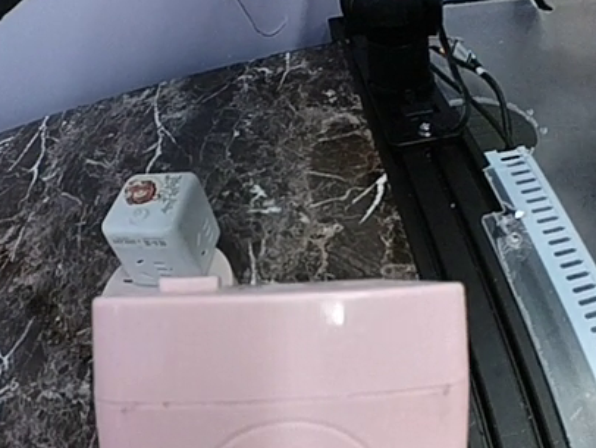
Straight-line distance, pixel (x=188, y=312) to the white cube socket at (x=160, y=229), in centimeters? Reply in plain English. The Euclidean distance from pixel (x=188, y=312) to the white cube socket at (x=160, y=229) measures 23.5cm.
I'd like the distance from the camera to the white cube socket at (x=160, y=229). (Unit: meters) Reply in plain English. From the viewpoint of this photo, the white cube socket at (x=160, y=229) is 0.296m away.
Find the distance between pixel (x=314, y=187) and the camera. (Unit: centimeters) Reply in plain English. From where the picture was taken, pixel (x=314, y=187) is about 42.6cm away.
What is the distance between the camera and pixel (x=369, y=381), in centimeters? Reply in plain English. Pixel (x=369, y=381) is at a depth of 7.1cm.
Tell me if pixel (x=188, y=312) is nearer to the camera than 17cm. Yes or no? Yes.
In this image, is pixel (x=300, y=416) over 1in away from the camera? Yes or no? Yes.
